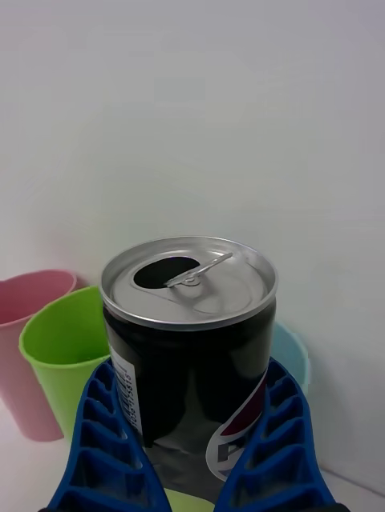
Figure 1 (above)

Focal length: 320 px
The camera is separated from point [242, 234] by 32.1 centimetres.
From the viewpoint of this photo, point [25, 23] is 35.7 centimetres away.
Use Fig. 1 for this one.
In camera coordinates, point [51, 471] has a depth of 43.6 centimetres.
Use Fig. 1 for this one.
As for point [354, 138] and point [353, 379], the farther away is point [353, 379].
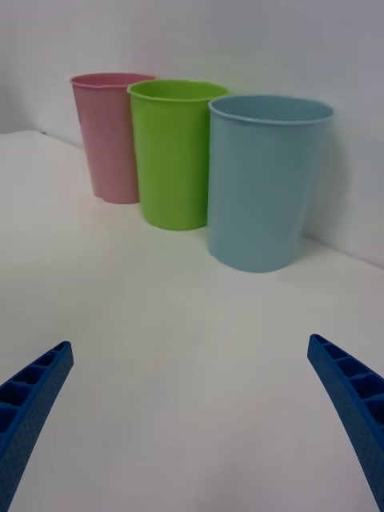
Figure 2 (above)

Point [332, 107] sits 44.1 centimetres from the camera.
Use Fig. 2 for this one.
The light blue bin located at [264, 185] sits 39.5 centimetres from the camera.
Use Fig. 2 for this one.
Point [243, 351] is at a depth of 36.8 centimetres.
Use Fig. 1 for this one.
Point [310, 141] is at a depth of 25.5 centimetres.
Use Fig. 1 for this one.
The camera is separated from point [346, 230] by 26.6 centimetres.
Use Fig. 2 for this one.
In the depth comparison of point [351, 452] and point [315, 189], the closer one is point [351, 452].
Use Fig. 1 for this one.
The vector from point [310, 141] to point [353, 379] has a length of 24.1 centimetres.
